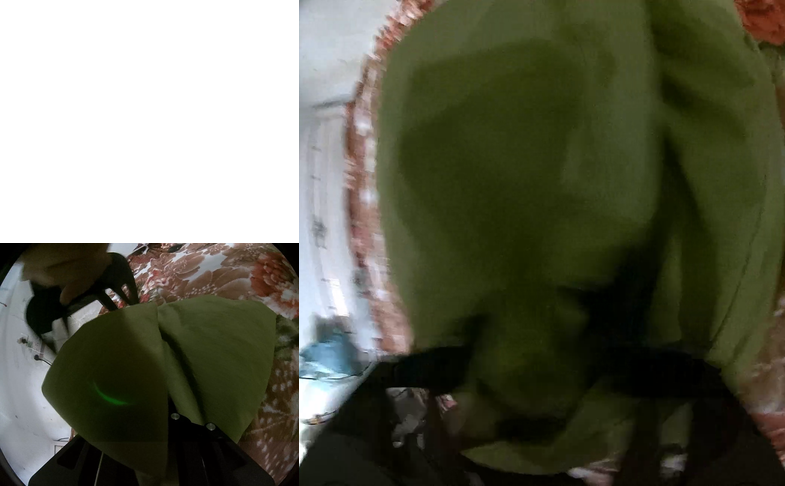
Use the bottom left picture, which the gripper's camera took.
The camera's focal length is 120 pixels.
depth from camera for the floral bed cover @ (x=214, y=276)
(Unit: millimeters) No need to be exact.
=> 126
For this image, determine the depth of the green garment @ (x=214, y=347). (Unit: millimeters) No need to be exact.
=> 104
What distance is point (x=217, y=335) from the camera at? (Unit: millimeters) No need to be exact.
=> 106
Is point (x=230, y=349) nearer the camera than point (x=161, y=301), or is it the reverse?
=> point (x=230, y=349)
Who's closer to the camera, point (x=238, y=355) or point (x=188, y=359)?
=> point (x=238, y=355)
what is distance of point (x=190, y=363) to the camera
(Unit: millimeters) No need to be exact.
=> 117
